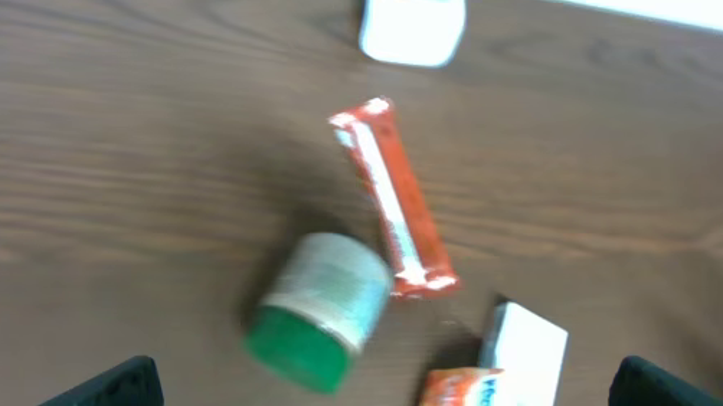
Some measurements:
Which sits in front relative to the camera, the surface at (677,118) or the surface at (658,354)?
The surface at (658,354) is nearer.
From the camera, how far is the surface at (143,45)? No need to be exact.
Looks like 40 centimeters.
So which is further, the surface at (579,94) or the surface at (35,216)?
Probably the surface at (579,94).
